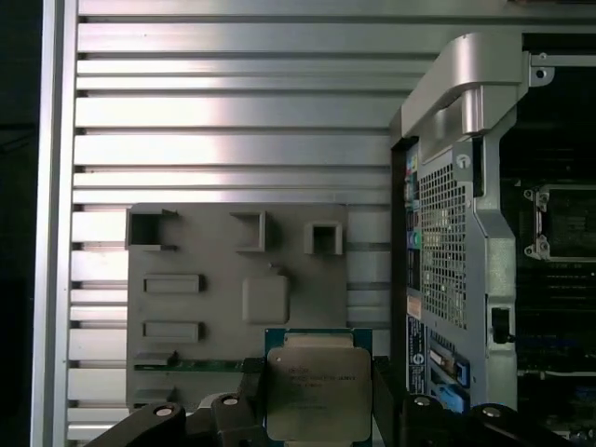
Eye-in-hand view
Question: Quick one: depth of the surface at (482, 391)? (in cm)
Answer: About 20.7 cm from the camera.

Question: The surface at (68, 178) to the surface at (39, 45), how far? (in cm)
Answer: Somewhere around 122.7 cm.

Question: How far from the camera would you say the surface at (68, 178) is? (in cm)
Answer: The depth is 38.0 cm.

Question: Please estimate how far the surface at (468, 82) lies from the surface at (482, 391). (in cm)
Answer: About 17.7 cm apart.

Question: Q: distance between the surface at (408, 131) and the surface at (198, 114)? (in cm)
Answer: I'd say 21.2 cm.

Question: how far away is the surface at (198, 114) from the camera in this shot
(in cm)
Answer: Roughly 38.3 cm.

